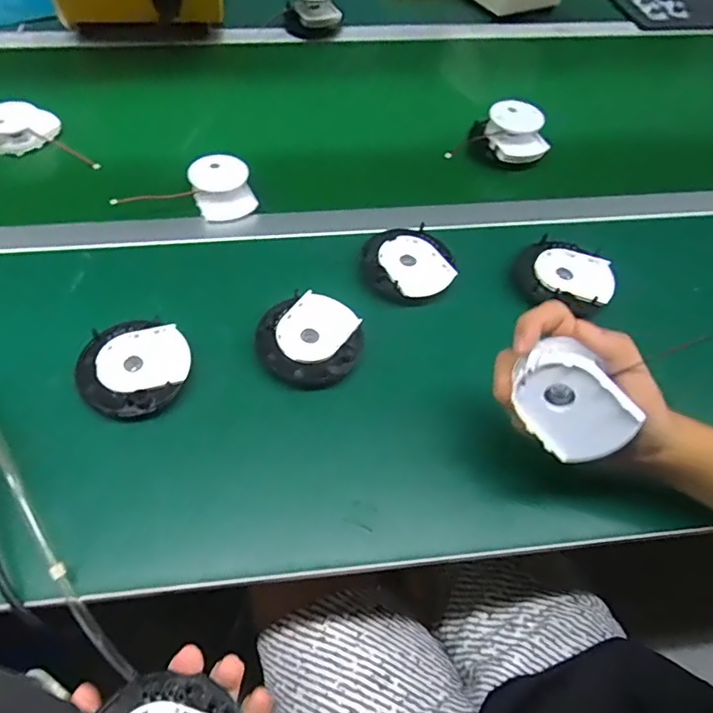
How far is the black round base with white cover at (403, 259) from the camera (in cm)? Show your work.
Endpoints: (361, 269), (457, 269)
Physical size ≈ 9.9 cm
Size in pixels = 457 − 361 = 96 px
Focal length ≈ 530 px
Depth = focal length × physical size / size in pixels = 530 × 9.9 / 96 = 54.7 cm
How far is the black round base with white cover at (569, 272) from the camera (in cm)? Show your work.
Endpoints: (514, 262), (614, 294)
Physical size ≈ 10.8 cm
Size in pixels = √((614 − 514)² + (294 − 262)²) = 105 px
Depth = focal length × physical size / size in pixels = 530 × 10.8 / 105 = 54.5 cm
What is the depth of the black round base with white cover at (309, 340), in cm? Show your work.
Endpoints: (254, 340), (363, 340)
Physical size ≈ 9.9 cm
Size in pixels = 363 − 254 = 109 px
Depth = focal length × physical size / size in pixels = 530 × 9.9 / 109 = 48.1 cm
